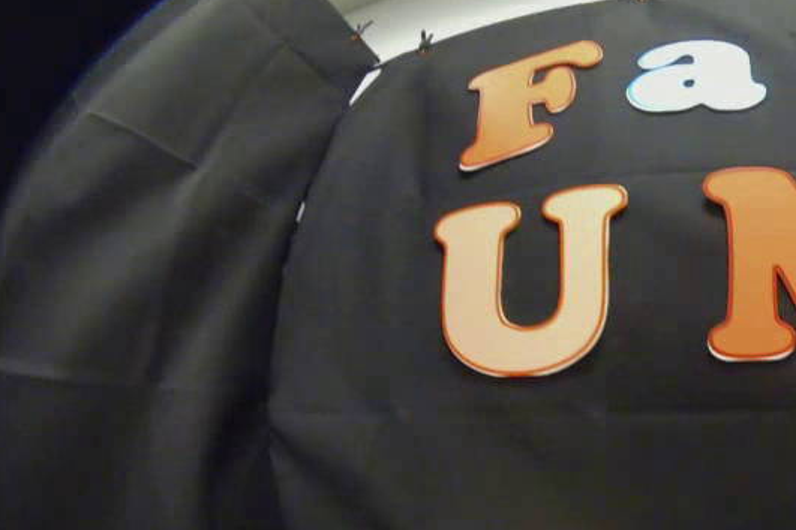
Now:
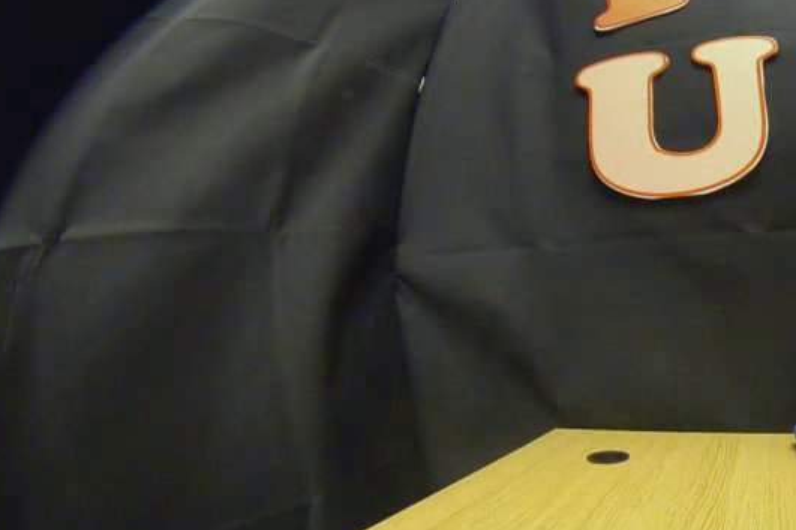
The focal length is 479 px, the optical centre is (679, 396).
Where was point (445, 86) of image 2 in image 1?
[321, 220]
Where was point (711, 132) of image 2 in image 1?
[553, 304]
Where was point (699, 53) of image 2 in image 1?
[549, 206]
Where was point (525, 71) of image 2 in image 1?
[395, 210]
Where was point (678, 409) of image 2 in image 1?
out of view
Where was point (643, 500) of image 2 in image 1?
out of view
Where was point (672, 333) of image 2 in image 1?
[516, 506]
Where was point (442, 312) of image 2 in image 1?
[312, 469]
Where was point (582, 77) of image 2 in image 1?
[440, 228]
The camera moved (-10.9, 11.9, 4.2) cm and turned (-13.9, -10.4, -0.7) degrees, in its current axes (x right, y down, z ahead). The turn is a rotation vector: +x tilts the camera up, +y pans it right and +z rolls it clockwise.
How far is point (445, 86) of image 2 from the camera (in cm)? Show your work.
Same point in image 1: (321, 220)
Lens distortion: too large to triangulate
Depth by eye ≈ 58.7 cm
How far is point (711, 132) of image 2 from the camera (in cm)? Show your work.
Same point in image 1: (553, 304)
Lens distortion: too large to triangulate
Depth by eye ≈ 61.6 cm
